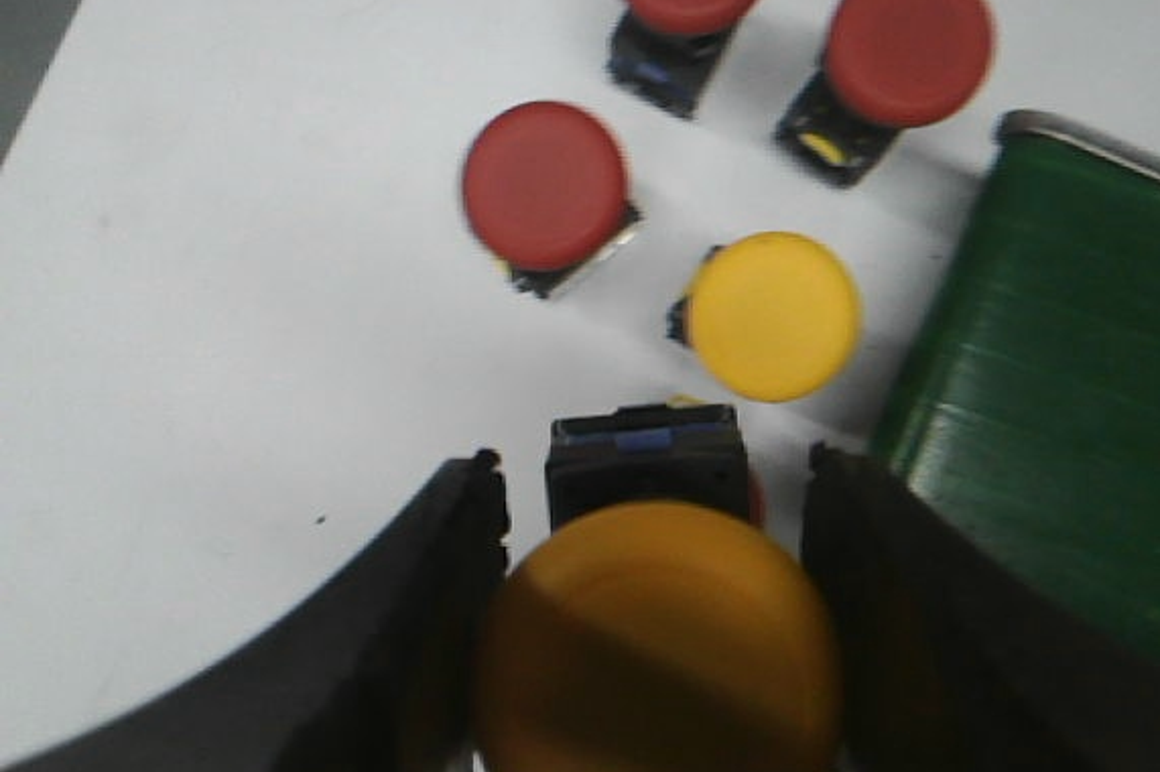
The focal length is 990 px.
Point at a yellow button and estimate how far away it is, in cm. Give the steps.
Location: (775, 311)
Edge pixels: (714, 254), (834, 375)
Size in the image = sqrt((834 - 714)**2 + (375 - 254)**2) = 170 px
Actual size ~ 3.8 cm
Distance = focal length * actual size / size in the image = 990 * 3.8 / 170 = 22.1 cm
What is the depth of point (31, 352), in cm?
29.6
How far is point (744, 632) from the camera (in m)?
0.098
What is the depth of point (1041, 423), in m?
0.228
